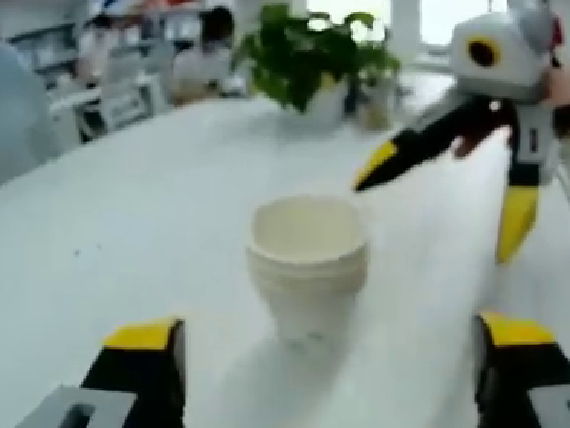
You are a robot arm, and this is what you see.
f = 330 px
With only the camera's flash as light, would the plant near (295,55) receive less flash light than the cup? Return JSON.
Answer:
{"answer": "yes"}
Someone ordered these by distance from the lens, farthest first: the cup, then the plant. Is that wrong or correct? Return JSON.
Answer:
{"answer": "wrong"}
